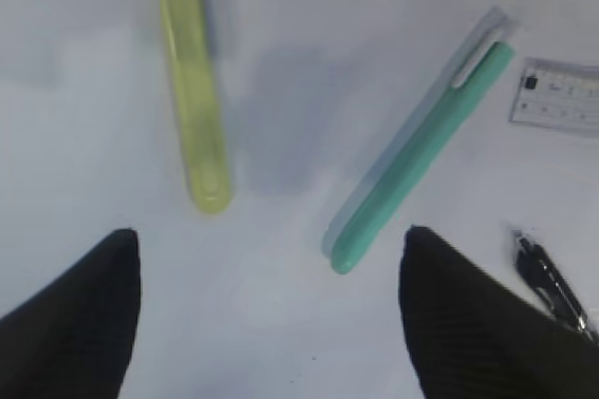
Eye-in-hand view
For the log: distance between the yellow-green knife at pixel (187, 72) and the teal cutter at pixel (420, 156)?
10 centimeters
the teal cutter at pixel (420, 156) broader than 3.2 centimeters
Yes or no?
no
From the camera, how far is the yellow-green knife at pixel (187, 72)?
19 centimeters
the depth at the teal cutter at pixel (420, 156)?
22 centimeters
